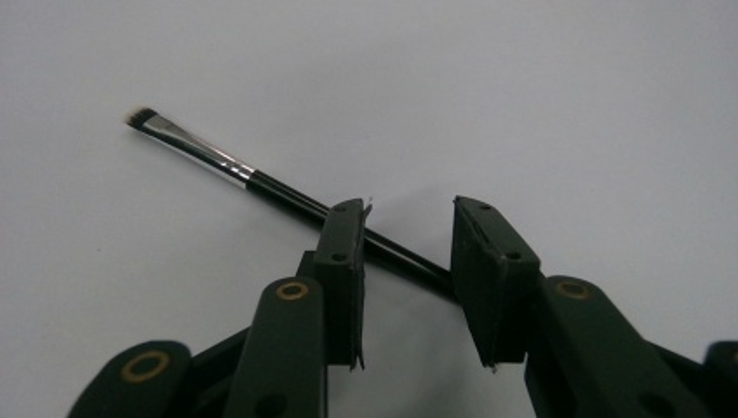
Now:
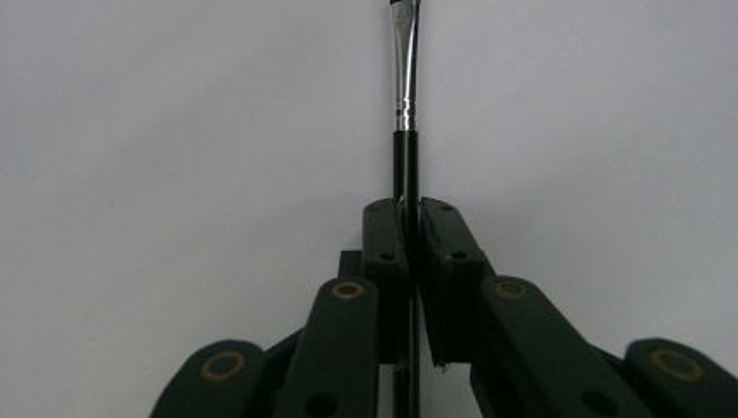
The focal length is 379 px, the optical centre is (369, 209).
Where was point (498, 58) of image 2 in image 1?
[530, 107]
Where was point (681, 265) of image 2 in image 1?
[684, 313]
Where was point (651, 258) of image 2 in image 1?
[656, 300]
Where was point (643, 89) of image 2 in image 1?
[649, 158]
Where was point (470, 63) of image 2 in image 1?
[506, 105]
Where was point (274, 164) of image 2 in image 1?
[322, 138]
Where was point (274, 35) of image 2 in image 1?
[349, 48]
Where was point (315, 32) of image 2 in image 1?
[383, 54]
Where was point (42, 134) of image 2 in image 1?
[127, 69]
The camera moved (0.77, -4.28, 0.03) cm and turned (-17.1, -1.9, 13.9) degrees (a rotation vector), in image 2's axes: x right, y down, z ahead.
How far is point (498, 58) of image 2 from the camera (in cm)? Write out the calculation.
In image 1: (530, 107)
Lens distortion: small
With the camera's turn undone = (530, 107) rotated by (17.1, 1.9, -13.9) degrees = (522, -78)
Disparity in y = -78 - 58 = -136 px
Pixels from centre = -78 - 209 = -287 px
Depth = (focal length × move down - pixels from centre × move ahead) / disparity = (379 × (-4.28) - (-287) × 0.03) / (-136) = (-1622.12 - (-8.61)) / (-136) = -1613.51 / (-136) = 11.9 cm
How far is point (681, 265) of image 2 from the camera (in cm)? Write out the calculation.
In image 1: (684, 313)
Lens distortion: small
With the camera's turn undone = (684, 313) rotated by (17.1, 1.9, -13.9) degrees = (706, 119)
Disparity in y = 119 - 265 = -146 px
Pixels from centre = 119 - 209 = -90 px
Depth = (focal length × move down - pixels from centre × move ahead) / disparity = (379 × (-4.28) - (-90) × 0.03) / (-146) = (-1622.12 - (-2.7)) / (-146) = -1619.42 / (-146) = 11.1 cm
